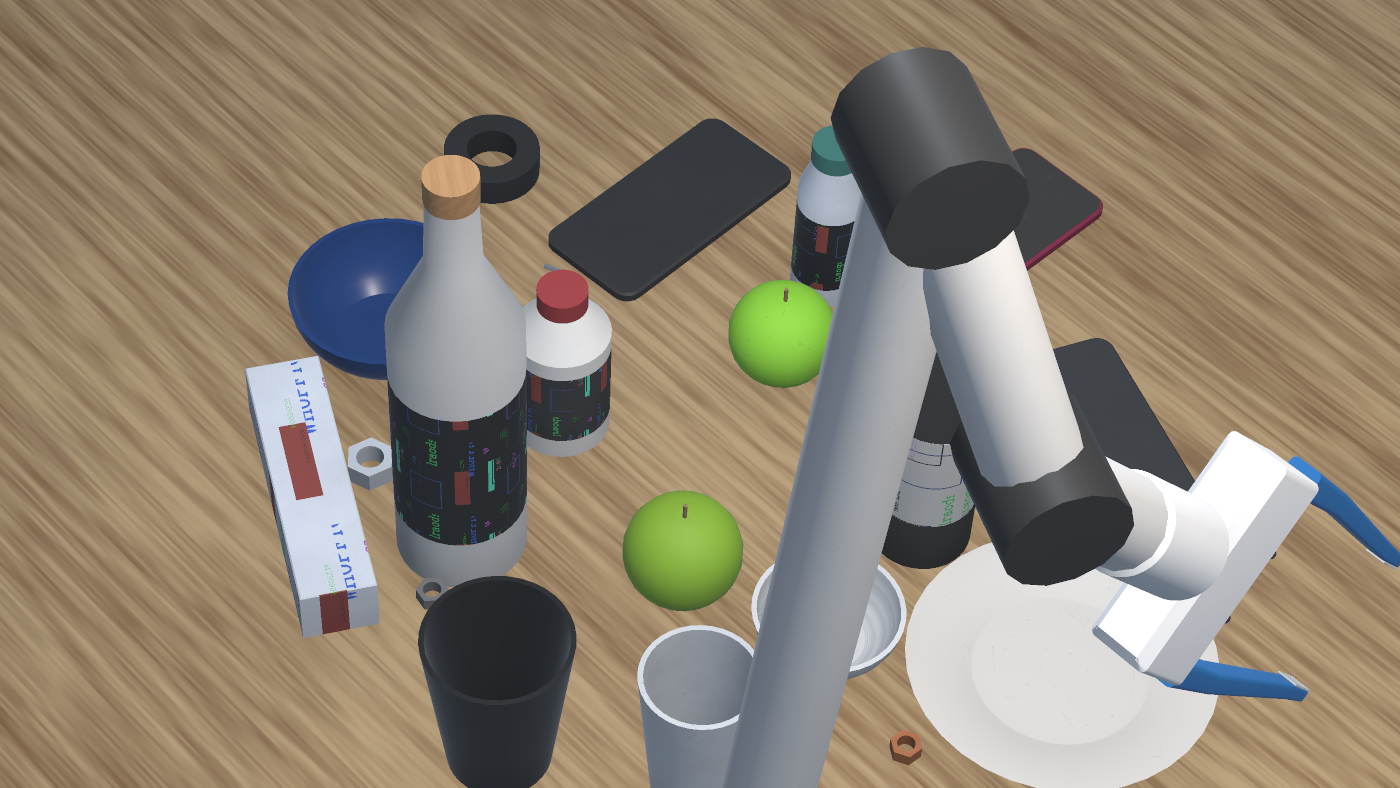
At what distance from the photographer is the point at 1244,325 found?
199.2 cm

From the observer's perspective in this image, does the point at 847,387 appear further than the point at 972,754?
No

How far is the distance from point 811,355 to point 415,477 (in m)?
0.27

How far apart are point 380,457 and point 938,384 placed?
353 millimetres

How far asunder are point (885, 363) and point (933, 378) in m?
0.55

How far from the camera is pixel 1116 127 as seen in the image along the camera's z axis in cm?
209.9

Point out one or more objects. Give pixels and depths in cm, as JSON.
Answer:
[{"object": "nut", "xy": [370, 453], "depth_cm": 189.1}]

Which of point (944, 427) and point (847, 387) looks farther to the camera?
point (944, 427)

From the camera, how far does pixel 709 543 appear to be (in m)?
1.79

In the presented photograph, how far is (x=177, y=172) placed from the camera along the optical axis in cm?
204.1

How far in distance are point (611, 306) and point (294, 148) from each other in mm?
243

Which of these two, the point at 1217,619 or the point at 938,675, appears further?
the point at 938,675

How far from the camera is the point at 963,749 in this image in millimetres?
1763

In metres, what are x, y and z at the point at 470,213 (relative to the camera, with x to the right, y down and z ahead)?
(-0.117, -0.092, 1.638)

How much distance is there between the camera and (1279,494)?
1.34 m

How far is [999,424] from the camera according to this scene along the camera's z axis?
47.32 inches

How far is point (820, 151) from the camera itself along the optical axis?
6.242 ft

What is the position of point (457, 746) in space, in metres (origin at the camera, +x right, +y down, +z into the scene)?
(-0.130, 0.189, 1.716)
